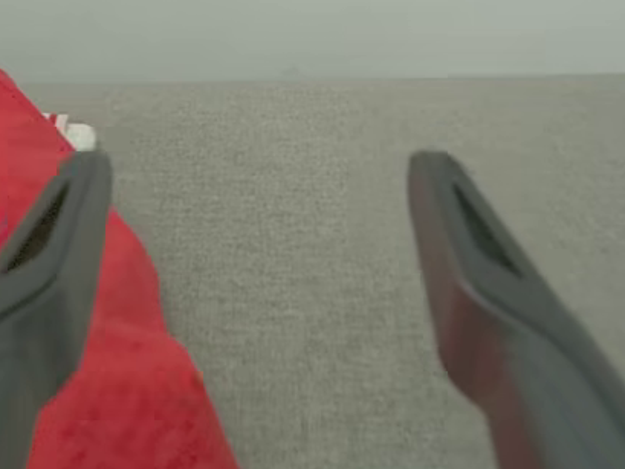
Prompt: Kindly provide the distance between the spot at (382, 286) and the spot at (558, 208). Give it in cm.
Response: about 8.7 centimetres

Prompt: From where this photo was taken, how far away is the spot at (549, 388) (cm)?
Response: about 7.6 centimetres

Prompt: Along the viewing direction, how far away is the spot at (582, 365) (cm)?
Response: about 7.7 centimetres

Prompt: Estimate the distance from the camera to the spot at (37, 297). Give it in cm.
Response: about 8.3 centimetres

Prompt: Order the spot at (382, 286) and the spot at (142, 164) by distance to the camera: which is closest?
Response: the spot at (382, 286)

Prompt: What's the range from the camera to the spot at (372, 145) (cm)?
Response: about 33.6 centimetres

